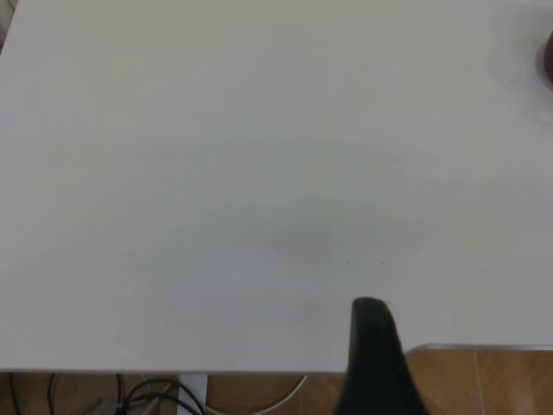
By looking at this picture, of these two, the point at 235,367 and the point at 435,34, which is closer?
the point at 235,367

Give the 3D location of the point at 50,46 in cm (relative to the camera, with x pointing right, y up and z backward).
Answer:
(-26.5, 19.2, -61.1)

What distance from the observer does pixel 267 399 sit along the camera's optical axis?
3.801 feet

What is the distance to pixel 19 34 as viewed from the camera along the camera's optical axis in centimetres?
62.0

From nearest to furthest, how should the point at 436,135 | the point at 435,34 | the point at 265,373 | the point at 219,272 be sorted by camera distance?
the point at 265,373
the point at 219,272
the point at 436,135
the point at 435,34

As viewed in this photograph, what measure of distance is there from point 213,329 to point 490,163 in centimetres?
31.7

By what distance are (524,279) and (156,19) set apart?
1.597ft

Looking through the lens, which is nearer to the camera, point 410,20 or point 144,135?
point 144,135

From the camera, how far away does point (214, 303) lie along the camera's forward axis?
0.48m

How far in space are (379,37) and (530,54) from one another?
167mm

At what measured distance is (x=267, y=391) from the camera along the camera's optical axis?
1.16m

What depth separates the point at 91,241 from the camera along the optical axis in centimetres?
50.5

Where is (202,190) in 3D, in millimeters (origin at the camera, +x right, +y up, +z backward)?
(-80, 23, -527)

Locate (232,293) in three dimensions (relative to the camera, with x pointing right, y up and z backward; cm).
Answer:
(-4.5, -7.3, -48.1)

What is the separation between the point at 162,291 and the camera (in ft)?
1.58

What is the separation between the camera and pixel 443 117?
1.839 ft

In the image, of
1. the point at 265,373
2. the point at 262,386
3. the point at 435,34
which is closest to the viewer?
the point at 265,373

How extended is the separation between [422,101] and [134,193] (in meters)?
0.32

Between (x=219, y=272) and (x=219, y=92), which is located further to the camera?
(x=219, y=92)

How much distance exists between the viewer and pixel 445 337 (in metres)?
0.46

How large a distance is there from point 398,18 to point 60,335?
1.621 ft

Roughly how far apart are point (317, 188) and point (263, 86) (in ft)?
0.46

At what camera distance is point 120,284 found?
48.7cm
